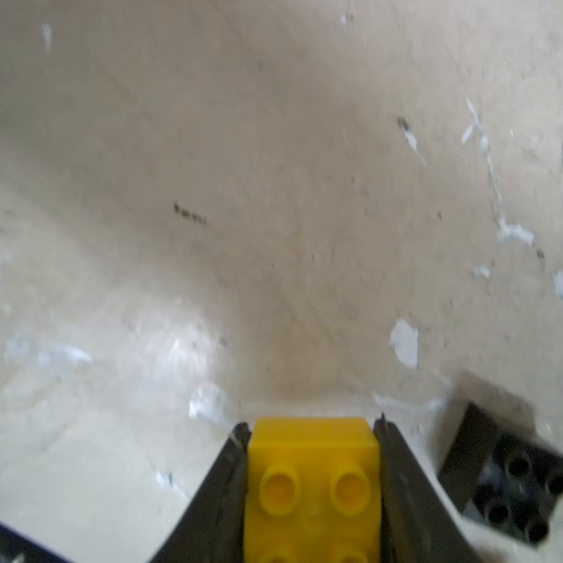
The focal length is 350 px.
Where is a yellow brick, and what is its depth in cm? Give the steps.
Position in the image: (313, 499)
Edges: (248, 490), (379, 490)
Size in pixels = 379 - 248 = 131 px
Physical size ≈ 2.9 cm
Depth = focal length × physical size / size in pixels = 350 × 2.9 / 131 = 7.7 cm
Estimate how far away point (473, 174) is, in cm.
13.6
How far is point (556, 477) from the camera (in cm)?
12.0
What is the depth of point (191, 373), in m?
0.127
